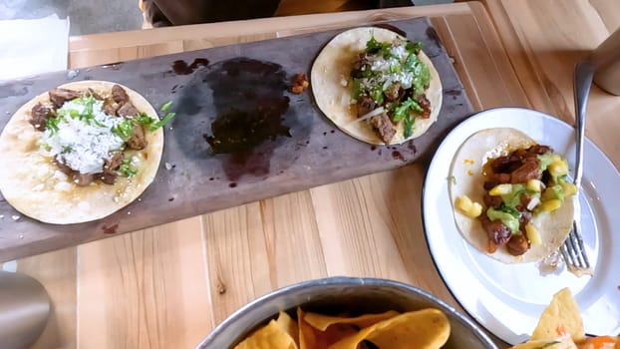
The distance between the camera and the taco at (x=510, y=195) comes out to 61 centimeters.
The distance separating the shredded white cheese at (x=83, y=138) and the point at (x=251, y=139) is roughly 13 centimeters.
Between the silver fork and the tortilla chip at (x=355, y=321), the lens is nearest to the tortilla chip.
